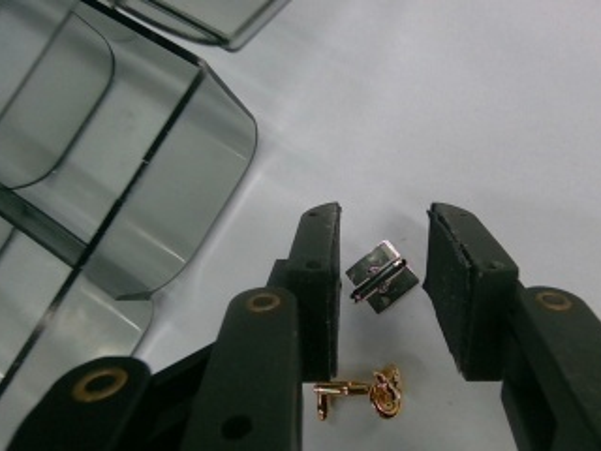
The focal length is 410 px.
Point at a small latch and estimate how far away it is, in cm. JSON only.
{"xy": [380, 275], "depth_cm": 12.1}
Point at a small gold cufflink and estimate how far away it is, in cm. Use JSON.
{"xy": [384, 391], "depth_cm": 11.2}
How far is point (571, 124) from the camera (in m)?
0.124
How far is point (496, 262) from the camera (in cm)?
7.0
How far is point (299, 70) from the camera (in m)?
0.137
